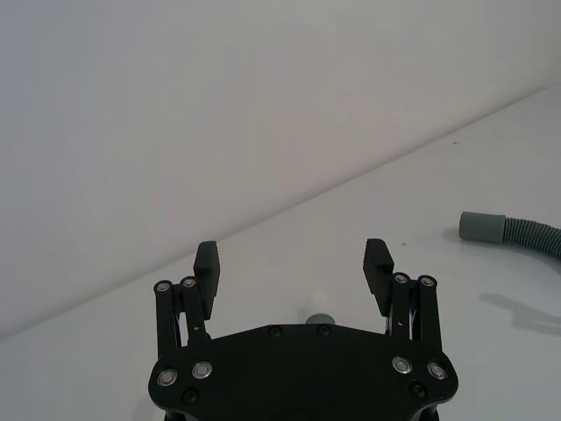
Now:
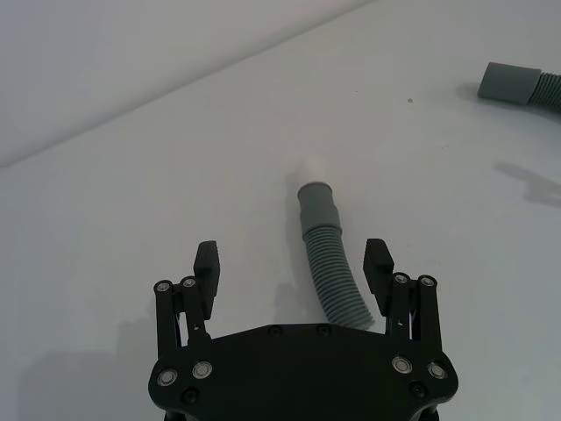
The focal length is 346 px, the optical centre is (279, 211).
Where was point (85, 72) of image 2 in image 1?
[144, 231]
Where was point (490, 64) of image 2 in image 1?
[463, 213]
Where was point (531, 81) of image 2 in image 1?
[500, 224]
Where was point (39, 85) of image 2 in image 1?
[109, 241]
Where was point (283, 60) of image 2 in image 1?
[299, 216]
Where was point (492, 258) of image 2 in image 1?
[483, 382]
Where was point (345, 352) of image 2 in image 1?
on the gripper
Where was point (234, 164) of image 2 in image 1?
[254, 301]
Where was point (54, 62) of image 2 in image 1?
[124, 225]
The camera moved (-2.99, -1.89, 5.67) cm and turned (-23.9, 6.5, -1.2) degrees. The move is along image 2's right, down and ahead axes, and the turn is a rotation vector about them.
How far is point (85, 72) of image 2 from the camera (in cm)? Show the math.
Match in image 1: (144, 231)
Lens distortion: small
Without the rotation = (144, 231) rotated by (23.9, -6.5, 1.2) degrees = (86, 74)
Parallax in y = 74 - 72 = 2 px, too small to triangulate
Depth ≈ 34.9 cm
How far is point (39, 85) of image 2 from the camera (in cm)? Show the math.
Match in image 1: (109, 241)
Lens distortion: small
Without the rotation = (109, 241) rotated by (23.9, -6.5, 1.2) degrees = (46, 84)
Parallax in x = 46 - 39 = 7 px, too small to triangulate
Depth ≈ 33.4 cm
